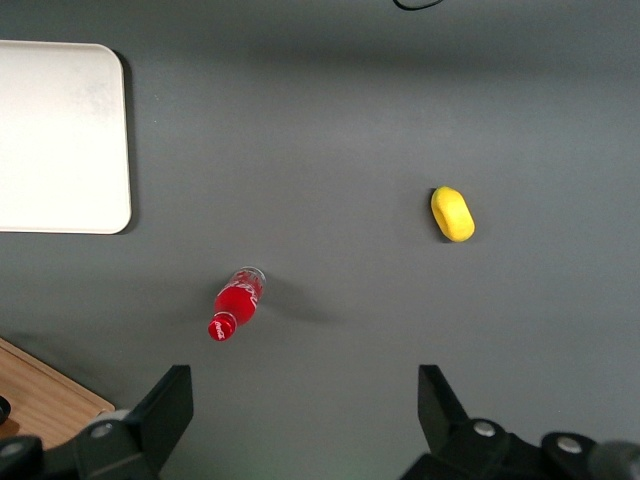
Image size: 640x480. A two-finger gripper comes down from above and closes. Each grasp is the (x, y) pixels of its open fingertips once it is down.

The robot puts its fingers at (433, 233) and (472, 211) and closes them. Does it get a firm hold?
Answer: Yes

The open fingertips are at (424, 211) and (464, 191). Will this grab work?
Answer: Yes

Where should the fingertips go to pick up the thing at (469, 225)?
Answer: [[424, 206], [476, 220]]

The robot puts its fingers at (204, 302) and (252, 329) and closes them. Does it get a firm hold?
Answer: Yes

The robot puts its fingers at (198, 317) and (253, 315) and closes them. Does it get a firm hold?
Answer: Yes

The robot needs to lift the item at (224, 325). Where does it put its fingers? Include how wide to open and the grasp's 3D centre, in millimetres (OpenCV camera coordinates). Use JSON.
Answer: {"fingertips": [[201, 327], [253, 317]], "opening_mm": 63, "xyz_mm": [-115, 96, 453]}

